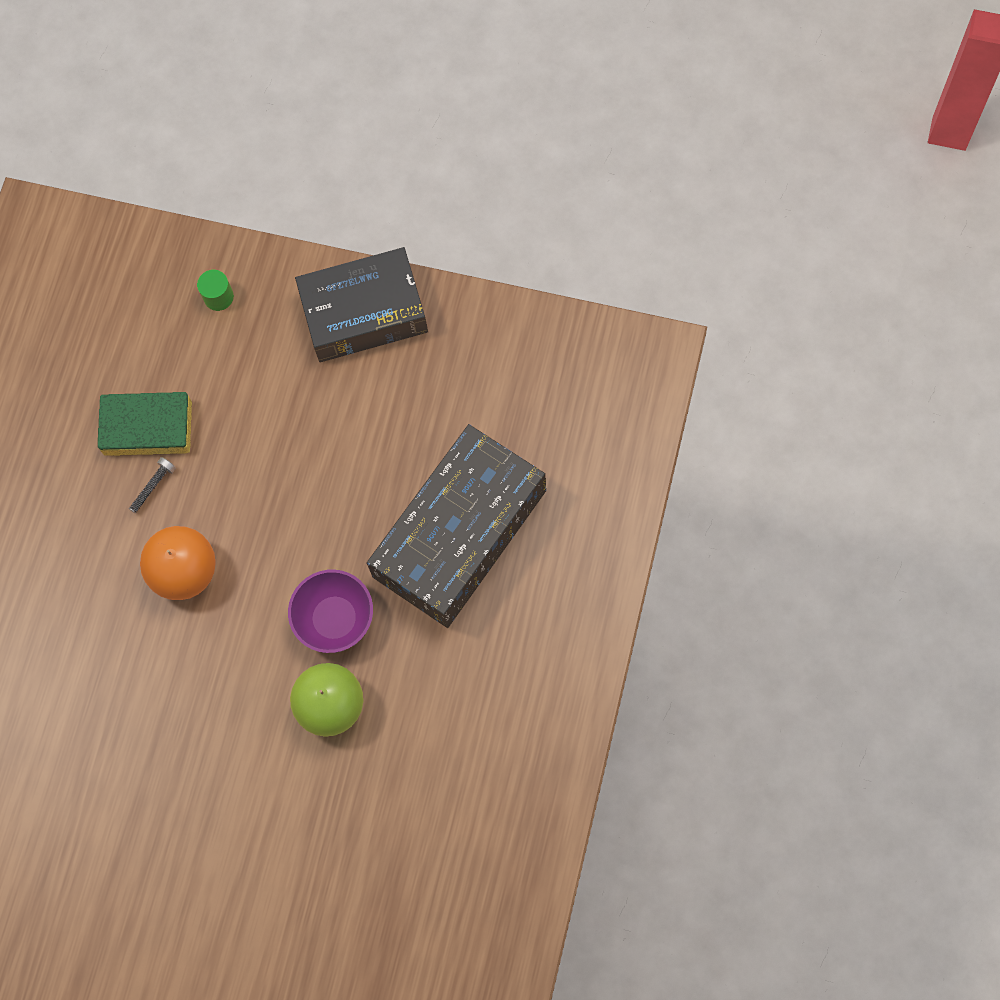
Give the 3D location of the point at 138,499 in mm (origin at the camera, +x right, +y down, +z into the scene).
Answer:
(-369, -1, 1812)

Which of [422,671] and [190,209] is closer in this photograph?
[422,671]

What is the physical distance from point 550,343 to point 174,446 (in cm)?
40.4

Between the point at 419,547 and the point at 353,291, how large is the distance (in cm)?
29.2

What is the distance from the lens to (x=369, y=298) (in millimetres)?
1837

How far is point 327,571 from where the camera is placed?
1.762 metres

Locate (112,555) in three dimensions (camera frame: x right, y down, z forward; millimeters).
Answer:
(-395, 57, 1810)

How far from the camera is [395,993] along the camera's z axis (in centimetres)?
167.0

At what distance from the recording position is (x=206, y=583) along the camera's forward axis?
1.761 metres

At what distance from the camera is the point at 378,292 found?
6.033ft

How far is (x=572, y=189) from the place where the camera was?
290.6cm

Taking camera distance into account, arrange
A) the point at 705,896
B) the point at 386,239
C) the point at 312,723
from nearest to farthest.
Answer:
the point at 312,723
the point at 705,896
the point at 386,239

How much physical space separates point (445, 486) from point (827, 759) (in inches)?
42.78

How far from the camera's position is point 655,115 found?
2.940m

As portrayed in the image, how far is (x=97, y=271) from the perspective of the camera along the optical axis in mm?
1906

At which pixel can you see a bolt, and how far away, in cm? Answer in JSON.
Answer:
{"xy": [152, 483], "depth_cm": 181.9}

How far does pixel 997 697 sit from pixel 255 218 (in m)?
1.396

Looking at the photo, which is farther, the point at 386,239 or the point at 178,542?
the point at 386,239
